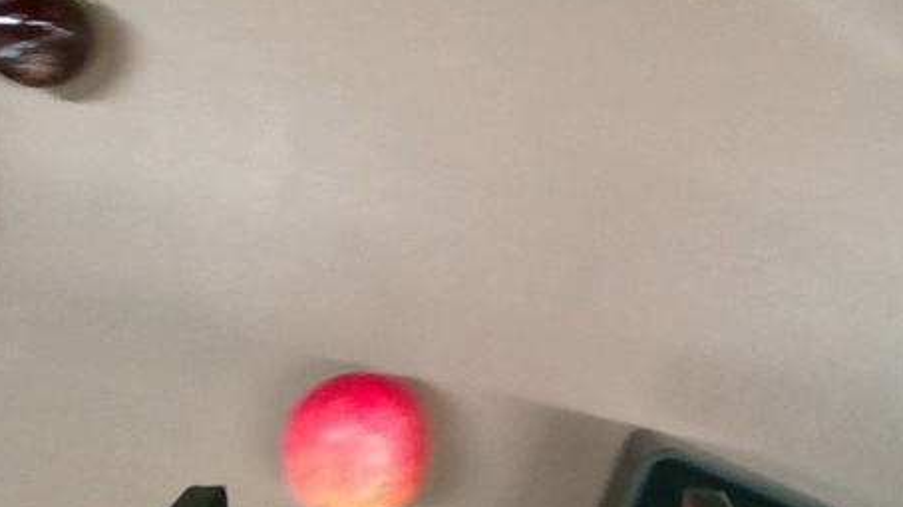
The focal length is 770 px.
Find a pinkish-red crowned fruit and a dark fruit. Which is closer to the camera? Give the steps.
Pinkish-red crowned fruit: pixel (359, 434), depth ≈ 38.3 cm
Dark fruit: pixel (30, 22), depth ≈ 42.2 cm
Depths: 38.3 < 42.2
Closer: pinkish-red crowned fruit
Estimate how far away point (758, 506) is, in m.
0.431
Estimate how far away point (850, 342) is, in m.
0.443
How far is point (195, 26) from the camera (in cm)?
46.7
